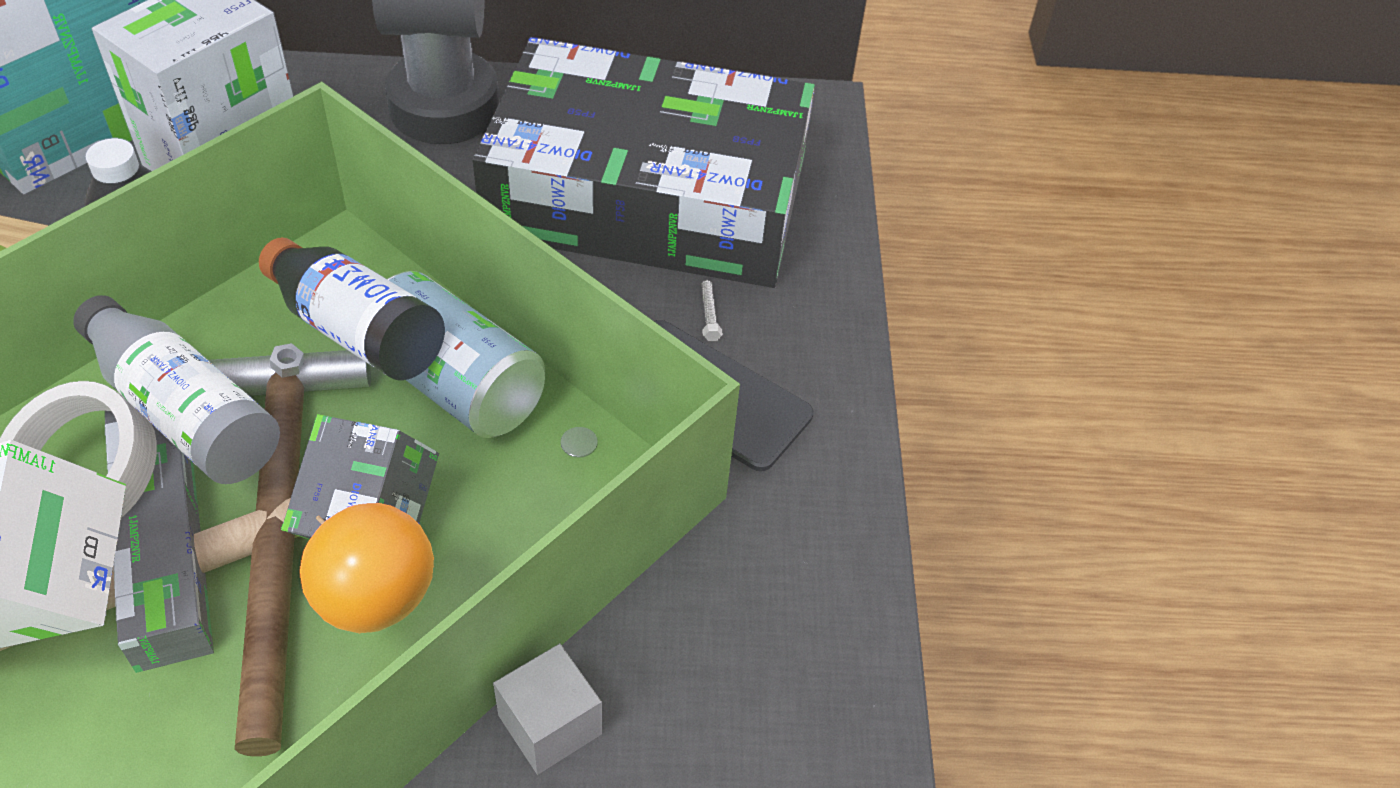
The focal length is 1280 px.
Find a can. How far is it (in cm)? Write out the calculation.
Location: (476, 364)
Edge pixels: (425, 394), (481, 314)
Span in the image = sqrt((481 - 425)**2 + (394 - 314)**2) = 98 px
Real span ~ 6.4 cm
Distance from the camera = focal length * real span / span in the image = 1280 * 6.4 / 98 = 83.6 cm
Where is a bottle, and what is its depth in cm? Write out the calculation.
Location: (179, 391)
Edge pixels: (144, 416), (199, 354)
Span in the image = sqrt((199 - 144)**2 + (416 - 354)**2) = 83 px
Real span ~ 4.8 cm
Distance from the camera = focal length * real span / span in the image = 1280 * 4.8 / 83 = 74.0 cm
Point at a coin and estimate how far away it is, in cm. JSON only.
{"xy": [579, 442], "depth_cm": 87.4}
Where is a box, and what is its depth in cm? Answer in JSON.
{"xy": [160, 564], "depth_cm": 75.8}
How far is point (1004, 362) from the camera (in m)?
1.764
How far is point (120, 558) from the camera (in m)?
0.759
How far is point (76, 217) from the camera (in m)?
0.823
